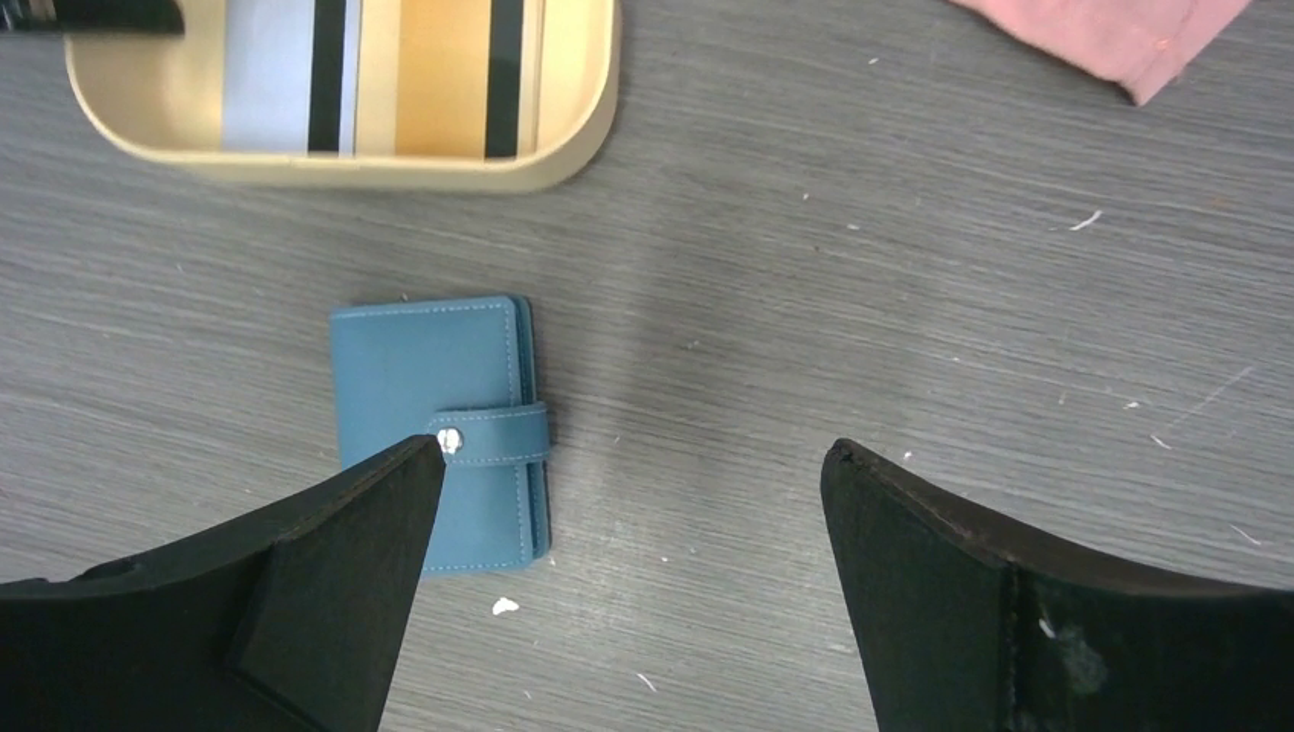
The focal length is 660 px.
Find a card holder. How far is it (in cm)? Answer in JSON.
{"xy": [434, 359], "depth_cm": 24.9}
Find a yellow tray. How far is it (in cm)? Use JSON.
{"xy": [145, 80], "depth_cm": 25.4}
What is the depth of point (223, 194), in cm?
26.8
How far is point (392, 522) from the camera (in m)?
0.122
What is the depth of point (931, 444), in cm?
25.5
